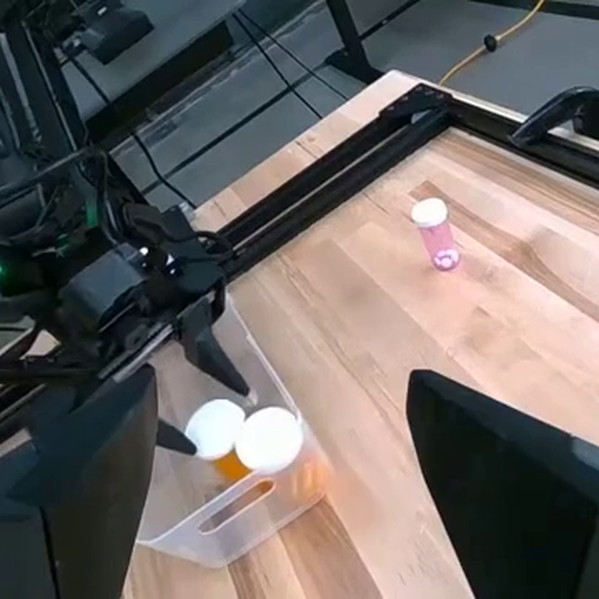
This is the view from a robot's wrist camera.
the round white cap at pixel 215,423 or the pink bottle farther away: The pink bottle
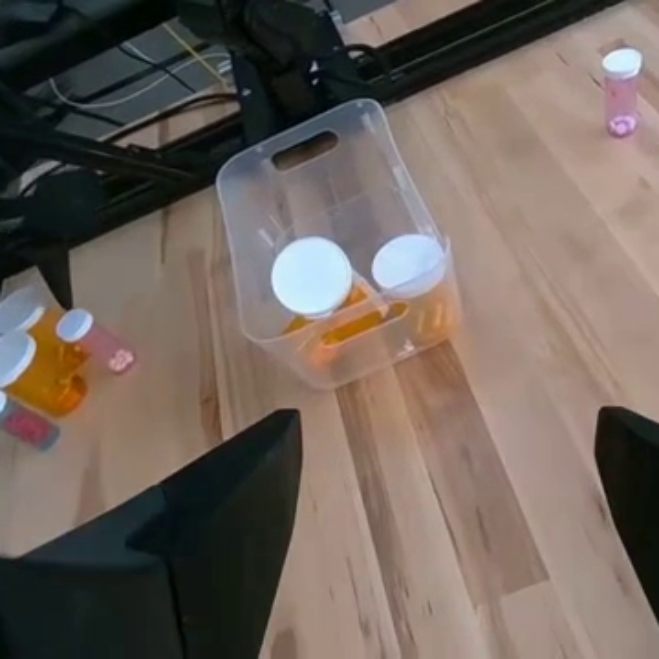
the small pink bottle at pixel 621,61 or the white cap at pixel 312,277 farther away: The small pink bottle
